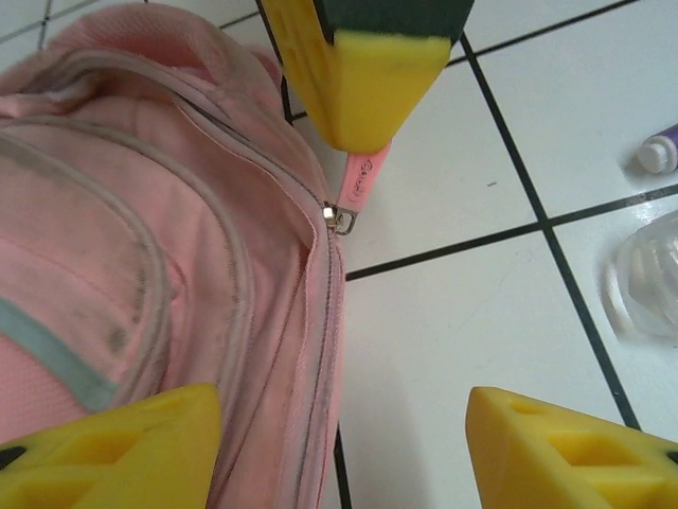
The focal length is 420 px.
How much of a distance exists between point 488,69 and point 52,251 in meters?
0.206

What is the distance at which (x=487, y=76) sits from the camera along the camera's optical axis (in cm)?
20.5

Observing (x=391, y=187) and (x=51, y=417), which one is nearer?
(x=51, y=417)

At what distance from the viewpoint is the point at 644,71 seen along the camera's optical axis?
0.597ft

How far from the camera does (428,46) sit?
104mm

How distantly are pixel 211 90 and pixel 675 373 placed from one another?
19.7 centimetres

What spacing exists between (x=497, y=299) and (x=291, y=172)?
0.304 ft

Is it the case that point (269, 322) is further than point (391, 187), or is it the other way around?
point (391, 187)

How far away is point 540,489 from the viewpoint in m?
0.064

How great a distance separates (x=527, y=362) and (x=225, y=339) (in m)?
0.108

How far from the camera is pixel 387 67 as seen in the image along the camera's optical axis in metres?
0.105

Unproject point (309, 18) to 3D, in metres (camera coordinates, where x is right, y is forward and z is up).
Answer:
(-0.007, 0.107, 0.061)

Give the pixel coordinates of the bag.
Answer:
[159,265]

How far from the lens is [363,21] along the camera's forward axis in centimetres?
9.7

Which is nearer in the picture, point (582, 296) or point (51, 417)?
point (51, 417)

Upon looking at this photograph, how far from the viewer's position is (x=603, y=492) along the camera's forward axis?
0.056 m

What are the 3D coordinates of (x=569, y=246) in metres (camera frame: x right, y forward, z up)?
(0.091, 0.163, 0.004)

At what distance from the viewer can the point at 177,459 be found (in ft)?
0.233
